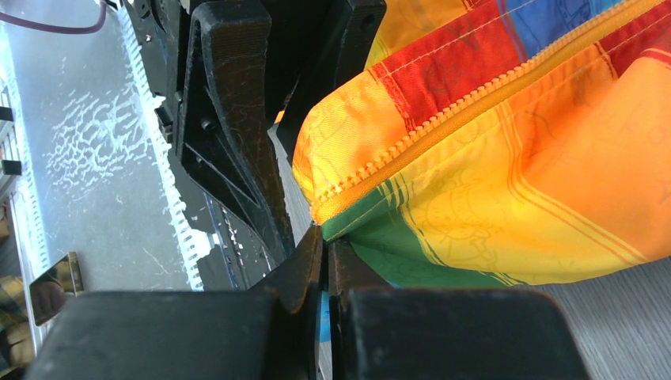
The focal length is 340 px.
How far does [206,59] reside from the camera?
11.1cm

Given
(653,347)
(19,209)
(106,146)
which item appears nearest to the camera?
(653,347)

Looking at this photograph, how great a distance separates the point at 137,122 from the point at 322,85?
1.235ft

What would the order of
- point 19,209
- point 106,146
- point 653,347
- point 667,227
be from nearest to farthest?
point 667,227 → point 653,347 → point 106,146 → point 19,209

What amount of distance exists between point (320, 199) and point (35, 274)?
2.333 ft

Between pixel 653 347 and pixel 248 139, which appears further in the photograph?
pixel 653 347

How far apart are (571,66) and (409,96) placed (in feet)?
0.235

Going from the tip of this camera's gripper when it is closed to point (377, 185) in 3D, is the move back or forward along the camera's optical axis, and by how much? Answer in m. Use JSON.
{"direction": "back", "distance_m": 0.025}

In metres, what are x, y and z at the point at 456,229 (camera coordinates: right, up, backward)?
(0.053, -0.015, -0.143)

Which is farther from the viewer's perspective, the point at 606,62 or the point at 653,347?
the point at 653,347

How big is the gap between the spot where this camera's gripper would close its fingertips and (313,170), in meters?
0.033

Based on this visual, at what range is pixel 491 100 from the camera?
13.2 centimetres

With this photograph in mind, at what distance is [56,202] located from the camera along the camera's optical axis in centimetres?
55.8

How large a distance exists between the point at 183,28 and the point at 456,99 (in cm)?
10.5

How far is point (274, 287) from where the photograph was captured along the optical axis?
0.082 m

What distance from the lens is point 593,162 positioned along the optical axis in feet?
0.453

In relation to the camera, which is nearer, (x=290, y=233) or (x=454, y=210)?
(x=454, y=210)

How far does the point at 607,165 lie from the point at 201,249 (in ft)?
1.167

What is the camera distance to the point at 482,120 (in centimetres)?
13.1

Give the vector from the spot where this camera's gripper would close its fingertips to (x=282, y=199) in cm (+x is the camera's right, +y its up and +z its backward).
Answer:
(-1.9, 1.5, -0.7)

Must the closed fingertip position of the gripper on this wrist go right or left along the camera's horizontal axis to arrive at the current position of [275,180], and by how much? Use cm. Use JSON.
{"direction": "left", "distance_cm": 2.1}

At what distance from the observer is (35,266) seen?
1.954ft

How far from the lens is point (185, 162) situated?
172mm

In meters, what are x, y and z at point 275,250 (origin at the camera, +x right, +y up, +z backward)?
(-0.028, -0.028, -0.170)

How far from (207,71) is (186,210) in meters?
0.305

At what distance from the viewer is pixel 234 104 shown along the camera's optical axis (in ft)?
0.407

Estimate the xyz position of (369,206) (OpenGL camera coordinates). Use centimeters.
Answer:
(1.4, -0.4, -12.6)
